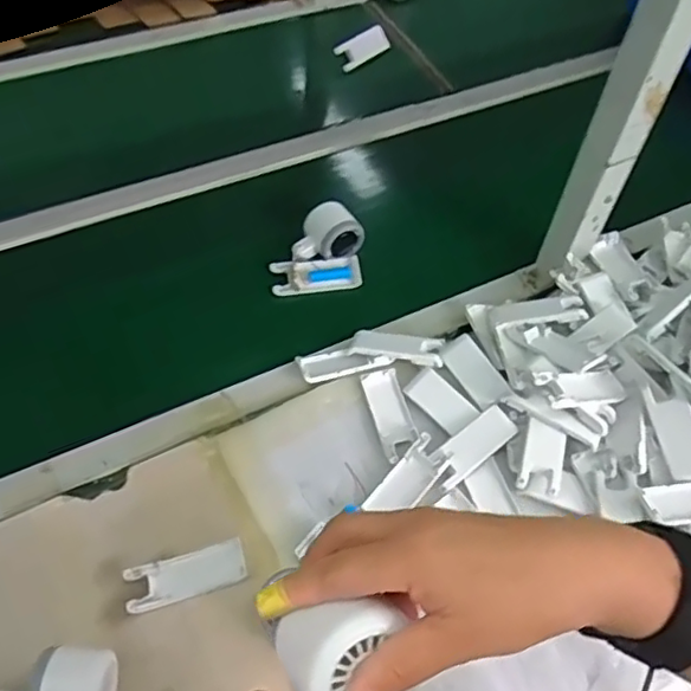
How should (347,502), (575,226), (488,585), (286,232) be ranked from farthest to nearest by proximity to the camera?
1. (286,232)
2. (575,226)
3. (347,502)
4. (488,585)

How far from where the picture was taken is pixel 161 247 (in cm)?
97.1

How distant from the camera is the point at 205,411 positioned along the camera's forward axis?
710 mm

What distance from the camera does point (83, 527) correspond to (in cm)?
63.1

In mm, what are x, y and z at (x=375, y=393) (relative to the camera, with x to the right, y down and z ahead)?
(32, 50, 719)

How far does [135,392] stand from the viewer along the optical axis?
965 millimetres

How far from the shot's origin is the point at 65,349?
943 mm

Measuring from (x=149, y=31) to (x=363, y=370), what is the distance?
669mm

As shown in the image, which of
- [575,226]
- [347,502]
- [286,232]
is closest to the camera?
[347,502]

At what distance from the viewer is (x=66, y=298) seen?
3.090 ft

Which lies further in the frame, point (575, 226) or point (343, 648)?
point (575, 226)

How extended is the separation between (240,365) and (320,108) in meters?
0.402

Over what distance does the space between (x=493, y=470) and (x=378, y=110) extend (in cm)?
59.9

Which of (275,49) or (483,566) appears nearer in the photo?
(483,566)

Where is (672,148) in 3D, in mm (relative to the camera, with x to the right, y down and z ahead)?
(535, -322, 1115)

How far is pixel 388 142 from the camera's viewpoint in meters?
0.883

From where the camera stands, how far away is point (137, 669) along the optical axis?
57.3 centimetres

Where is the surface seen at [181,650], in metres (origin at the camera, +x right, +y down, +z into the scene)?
(-0.140, 0.261, 0.584)

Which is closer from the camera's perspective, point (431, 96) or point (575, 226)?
point (575, 226)

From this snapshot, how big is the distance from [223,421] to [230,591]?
17.5cm

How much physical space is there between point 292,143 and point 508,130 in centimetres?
34.9

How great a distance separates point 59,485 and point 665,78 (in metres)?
0.662

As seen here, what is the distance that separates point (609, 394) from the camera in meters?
0.686
